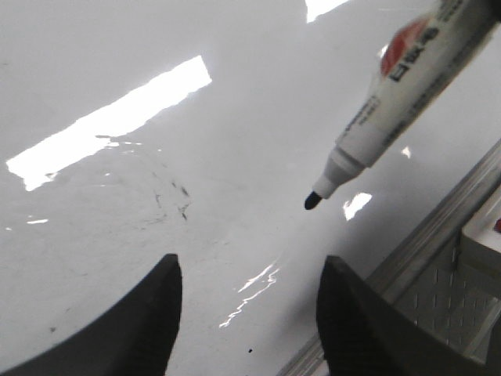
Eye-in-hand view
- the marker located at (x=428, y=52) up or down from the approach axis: up
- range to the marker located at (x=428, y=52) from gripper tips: 9 centimetres
